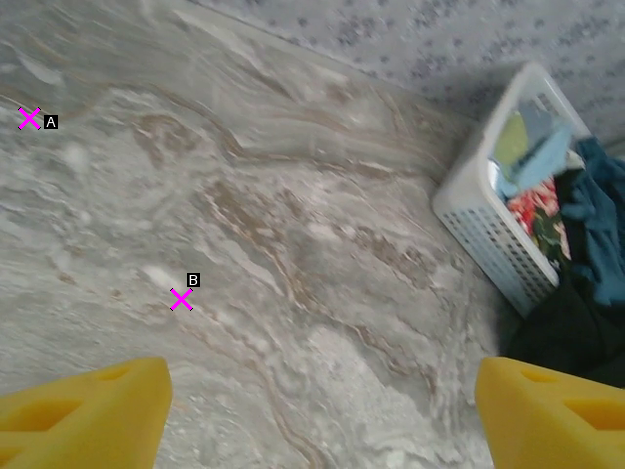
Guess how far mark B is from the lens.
I'd estimate 0.296 meters.
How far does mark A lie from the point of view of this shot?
Estimated at 0.270 meters.
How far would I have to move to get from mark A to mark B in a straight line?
Just about 0.169 meters.
